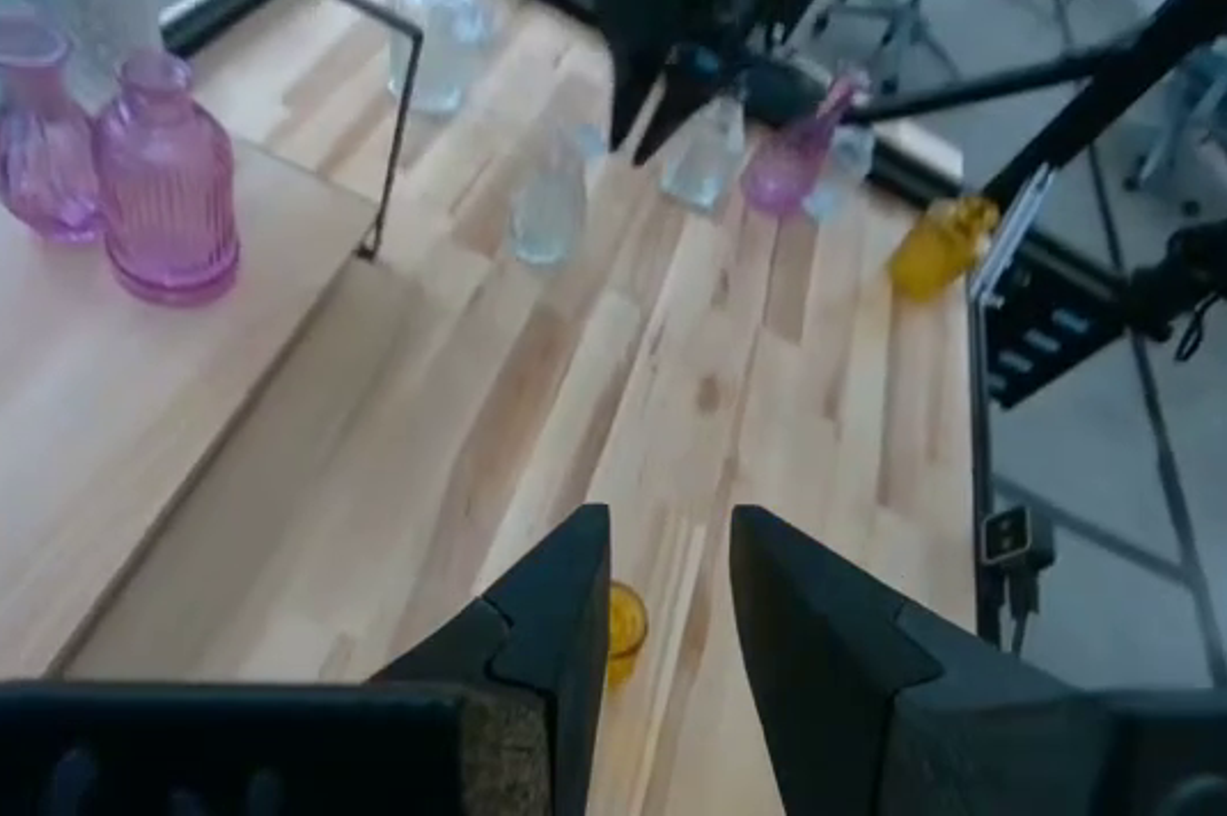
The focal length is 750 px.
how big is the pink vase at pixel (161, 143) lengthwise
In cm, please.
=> 12.5
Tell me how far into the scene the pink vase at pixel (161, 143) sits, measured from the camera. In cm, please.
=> 34.2
